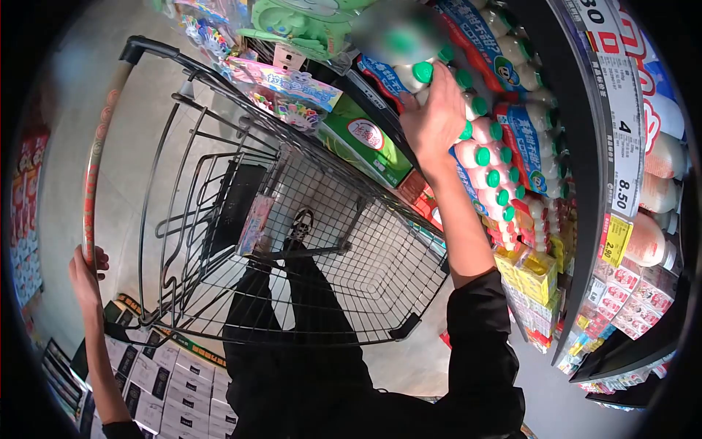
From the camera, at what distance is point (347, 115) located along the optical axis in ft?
1.83

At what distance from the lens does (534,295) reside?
1.604 feet

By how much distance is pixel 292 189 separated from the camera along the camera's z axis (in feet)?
2.15

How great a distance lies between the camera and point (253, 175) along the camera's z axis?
47.7 cm

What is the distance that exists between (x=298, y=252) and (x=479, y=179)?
22.54 inches

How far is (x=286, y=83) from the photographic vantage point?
0.915 ft

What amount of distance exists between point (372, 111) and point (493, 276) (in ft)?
1.12

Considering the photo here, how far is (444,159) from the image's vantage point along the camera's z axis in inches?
11.22

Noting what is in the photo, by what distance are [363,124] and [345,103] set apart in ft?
0.25

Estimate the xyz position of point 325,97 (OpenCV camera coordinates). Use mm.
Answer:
(-42, -188, 299)

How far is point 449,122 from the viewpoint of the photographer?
25.5 centimetres

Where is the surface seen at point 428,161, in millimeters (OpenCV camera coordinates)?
(102, -85, 289)

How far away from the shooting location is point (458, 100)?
251mm

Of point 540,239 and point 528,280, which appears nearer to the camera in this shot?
point 540,239

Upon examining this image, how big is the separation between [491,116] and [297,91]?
34.4 cm

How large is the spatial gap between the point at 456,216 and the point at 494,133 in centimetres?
18.0

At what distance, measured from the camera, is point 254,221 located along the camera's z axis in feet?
1.86

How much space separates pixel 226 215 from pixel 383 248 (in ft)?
1.69

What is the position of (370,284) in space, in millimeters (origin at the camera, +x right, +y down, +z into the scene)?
(61, 219, 779)
